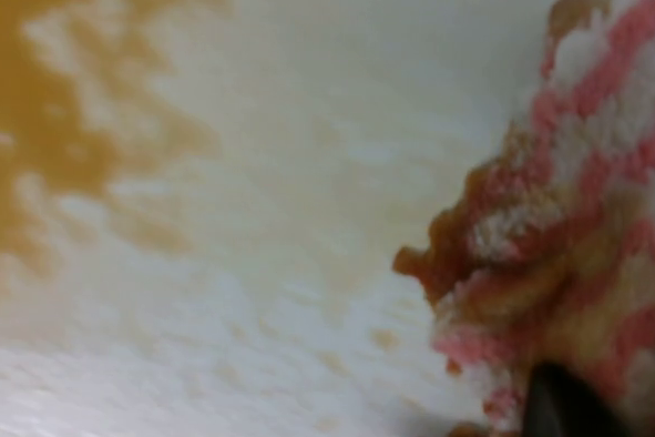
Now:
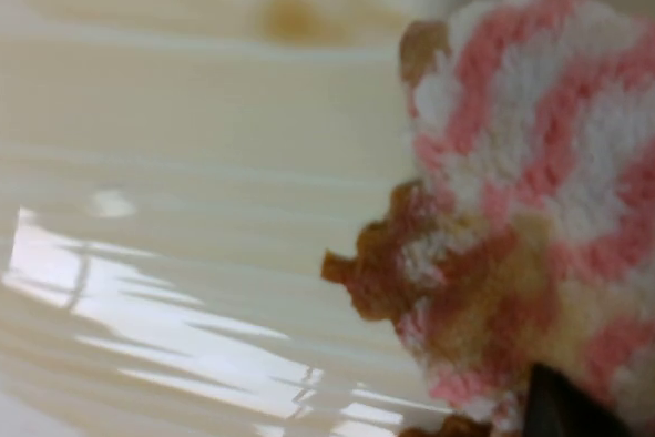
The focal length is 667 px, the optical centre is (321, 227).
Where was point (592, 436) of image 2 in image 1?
on the gripper
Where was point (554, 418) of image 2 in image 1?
on the gripper
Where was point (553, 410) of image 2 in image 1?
on the gripper
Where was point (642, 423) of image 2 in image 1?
on the gripper
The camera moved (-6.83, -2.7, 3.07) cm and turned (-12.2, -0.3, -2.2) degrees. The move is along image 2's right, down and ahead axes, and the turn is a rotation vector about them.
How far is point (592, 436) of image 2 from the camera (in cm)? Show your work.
Match in image 1: it moves with the camera, so can't triangulate
Depth by eye ~ 8.7 cm
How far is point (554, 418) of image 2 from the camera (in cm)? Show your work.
Match in image 1: it moves with the camera, so can't triangulate
Depth by eye ~ 9.6 cm
